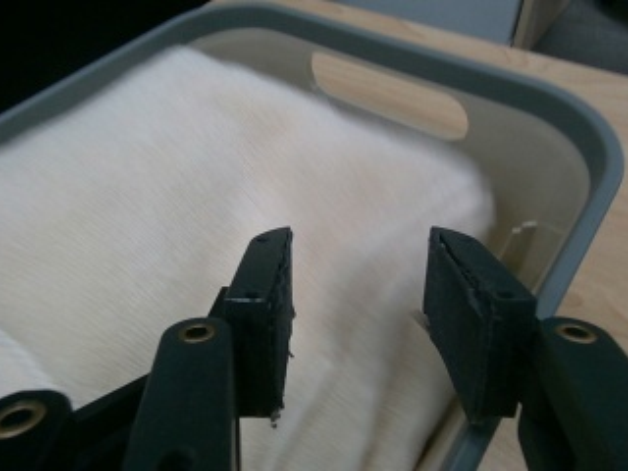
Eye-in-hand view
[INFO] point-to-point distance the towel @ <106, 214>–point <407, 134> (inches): 4.8
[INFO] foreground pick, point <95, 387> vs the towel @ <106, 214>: point <95, 387>
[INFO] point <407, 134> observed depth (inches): 7.1
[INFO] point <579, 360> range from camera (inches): 2.4
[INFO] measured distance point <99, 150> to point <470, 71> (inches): 5.8
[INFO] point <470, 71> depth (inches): 6.0
